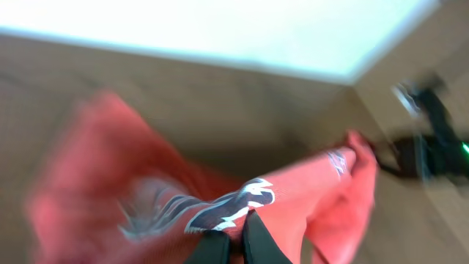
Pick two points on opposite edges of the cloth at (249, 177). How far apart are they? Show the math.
Physical span ≈ 46.4 cm
Edge pixels: (39, 177), (374, 177)
Apparent span = 374 − 39 = 335 px
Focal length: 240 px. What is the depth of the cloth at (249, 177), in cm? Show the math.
Depth = focal length × physical span / apparent span = 240 × 46.4 / 335 = 33.2 cm
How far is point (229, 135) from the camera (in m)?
0.508
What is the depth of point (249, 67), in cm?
66.0
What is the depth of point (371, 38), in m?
0.714
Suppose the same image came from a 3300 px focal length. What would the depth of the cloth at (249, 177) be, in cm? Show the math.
Depth = focal length × physical span / apparent span = 3300 × 46.4 / 335 = 457.1 cm
